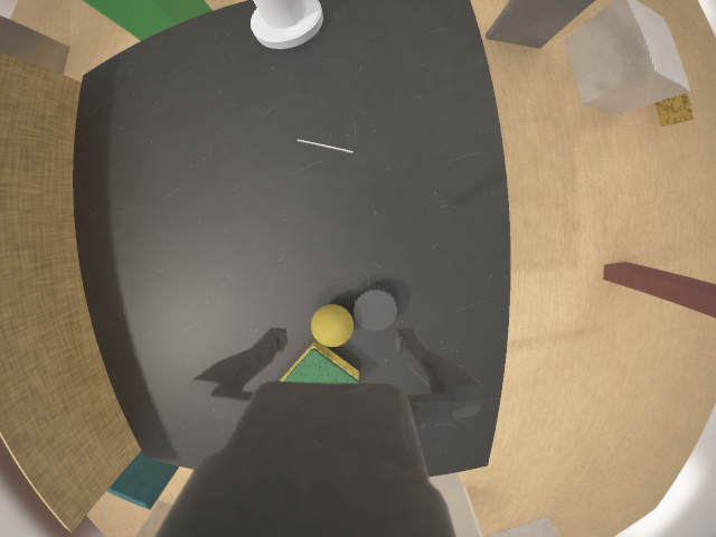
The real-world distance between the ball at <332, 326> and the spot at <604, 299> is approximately 172.6 cm.
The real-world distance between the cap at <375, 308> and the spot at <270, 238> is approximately 14.1 cm.
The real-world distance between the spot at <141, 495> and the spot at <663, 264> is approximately 306.4 cm.
